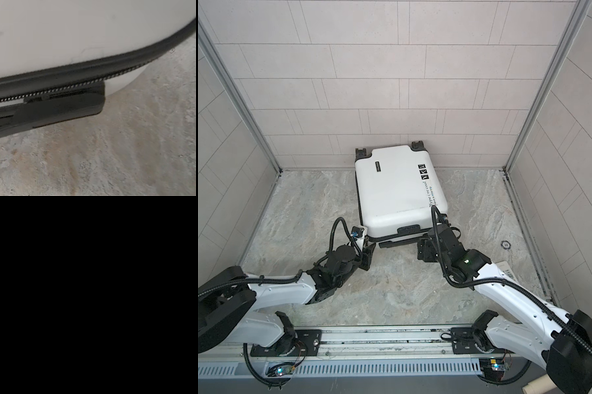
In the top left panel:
From the camera's viewpoint, the closer of the spot at (176,108) and the spot at (5,72) is the spot at (5,72).
From where the picture was taken, the spot at (35,14) is about 8.9 cm away.
The range offset of the spot at (112,114) beyond the spot at (45,84) is 10.8 cm.
The spot at (143,153) appears at a camera distance of 23.4 cm.
The camera sees the spot at (188,60) at a depth of 25.5 cm.
